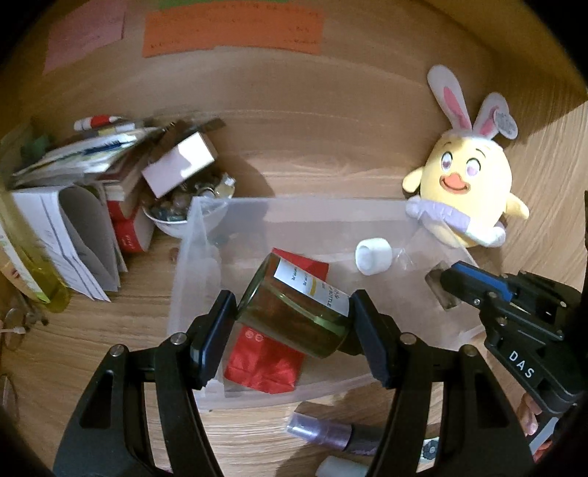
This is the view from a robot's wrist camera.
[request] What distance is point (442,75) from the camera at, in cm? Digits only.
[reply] 20.9
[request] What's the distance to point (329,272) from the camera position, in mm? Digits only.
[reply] 242
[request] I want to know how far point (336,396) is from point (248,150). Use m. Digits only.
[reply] 0.287
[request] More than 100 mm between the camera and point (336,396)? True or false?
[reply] True
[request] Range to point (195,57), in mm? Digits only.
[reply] 175
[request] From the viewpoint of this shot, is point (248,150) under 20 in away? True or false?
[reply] True
